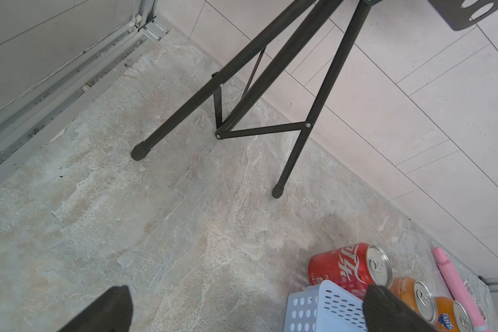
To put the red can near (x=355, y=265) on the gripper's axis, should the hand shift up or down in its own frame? Down
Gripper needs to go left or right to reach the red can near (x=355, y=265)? Right
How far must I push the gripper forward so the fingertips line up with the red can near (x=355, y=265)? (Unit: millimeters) Approximately 175 mm
